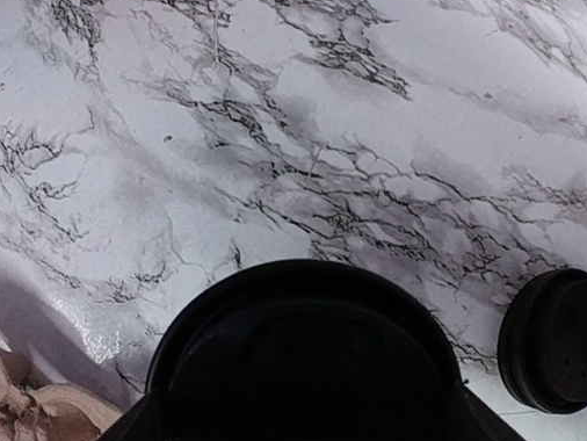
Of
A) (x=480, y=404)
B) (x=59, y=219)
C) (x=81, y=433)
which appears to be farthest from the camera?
(x=59, y=219)

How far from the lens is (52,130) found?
0.219m

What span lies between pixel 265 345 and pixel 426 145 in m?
0.172

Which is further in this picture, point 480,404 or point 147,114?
point 147,114

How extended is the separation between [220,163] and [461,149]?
141 millimetres

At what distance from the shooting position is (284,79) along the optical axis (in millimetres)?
226

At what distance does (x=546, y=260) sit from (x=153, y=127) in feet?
0.830

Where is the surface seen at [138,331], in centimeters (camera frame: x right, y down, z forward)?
(-8.6, 6.1, 20.5)

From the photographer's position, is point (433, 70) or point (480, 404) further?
point (433, 70)

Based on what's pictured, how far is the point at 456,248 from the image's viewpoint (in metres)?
0.215

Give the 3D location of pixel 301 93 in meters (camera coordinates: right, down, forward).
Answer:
(0.004, -0.074, 0.225)

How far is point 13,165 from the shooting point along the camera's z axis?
21.6 centimetres

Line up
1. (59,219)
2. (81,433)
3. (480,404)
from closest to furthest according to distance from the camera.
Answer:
(480,404) < (81,433) < (59,219)

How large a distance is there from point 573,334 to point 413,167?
135 millimetres

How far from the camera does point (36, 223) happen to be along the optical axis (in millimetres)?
212

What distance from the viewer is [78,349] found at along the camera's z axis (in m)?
0.203

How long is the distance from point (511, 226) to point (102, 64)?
0.276 meters

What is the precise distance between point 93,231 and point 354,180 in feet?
0.499

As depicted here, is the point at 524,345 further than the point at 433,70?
No

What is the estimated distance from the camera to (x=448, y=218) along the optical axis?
217mm

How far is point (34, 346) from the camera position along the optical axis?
0.662 feet

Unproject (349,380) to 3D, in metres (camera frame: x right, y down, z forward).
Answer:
(0.013, 0.038, 0.090)

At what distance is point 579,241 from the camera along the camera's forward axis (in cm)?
21.7
